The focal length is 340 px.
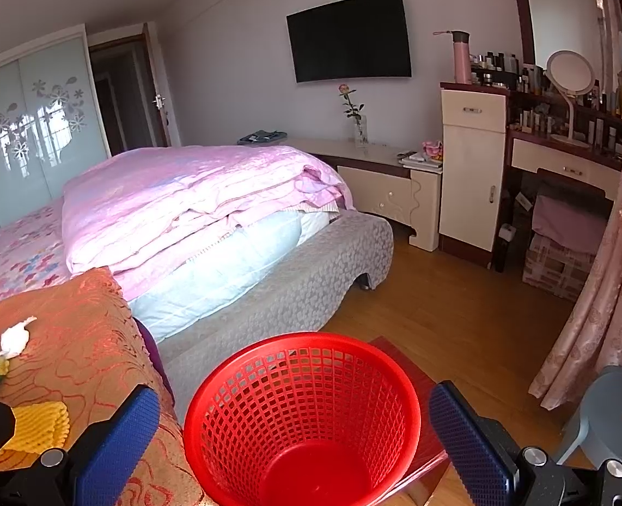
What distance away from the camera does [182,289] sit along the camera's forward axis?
2.675ft

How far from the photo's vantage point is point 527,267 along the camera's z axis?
1.241 meters

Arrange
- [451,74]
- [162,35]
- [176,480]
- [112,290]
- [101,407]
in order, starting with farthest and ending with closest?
1. [162,35]
2. [451,74]
3. [112,290]
4. [101,407]
5. [176,480]

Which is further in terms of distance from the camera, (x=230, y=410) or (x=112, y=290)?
(x=112, y=290)

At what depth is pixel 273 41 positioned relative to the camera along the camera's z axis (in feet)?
7.245

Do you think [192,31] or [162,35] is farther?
[162,35]

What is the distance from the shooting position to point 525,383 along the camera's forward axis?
0.818 m

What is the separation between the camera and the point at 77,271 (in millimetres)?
651

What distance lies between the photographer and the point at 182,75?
3.314m

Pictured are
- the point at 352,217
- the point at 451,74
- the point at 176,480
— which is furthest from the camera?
the point at 451,74

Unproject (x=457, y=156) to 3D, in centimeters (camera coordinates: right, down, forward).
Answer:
(61.1, -41.6, 127.9)

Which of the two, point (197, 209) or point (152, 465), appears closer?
point (152, 465)

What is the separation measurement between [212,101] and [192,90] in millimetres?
440

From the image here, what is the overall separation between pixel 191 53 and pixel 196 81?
0.347m

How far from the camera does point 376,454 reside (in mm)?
324

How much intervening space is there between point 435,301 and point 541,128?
0.861 metres

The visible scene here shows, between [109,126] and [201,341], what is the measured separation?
12.218 ft

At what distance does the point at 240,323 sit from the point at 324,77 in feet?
5.929

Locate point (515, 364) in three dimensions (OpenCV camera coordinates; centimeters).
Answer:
(66.6, 33.4, 89.1)

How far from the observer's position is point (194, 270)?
83.3 centimetres

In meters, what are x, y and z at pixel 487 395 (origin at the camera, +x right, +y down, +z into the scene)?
(0.524, 0.394, 0.816)

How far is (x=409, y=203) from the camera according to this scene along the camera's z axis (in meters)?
1.560

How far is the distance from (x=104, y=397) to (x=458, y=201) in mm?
1459
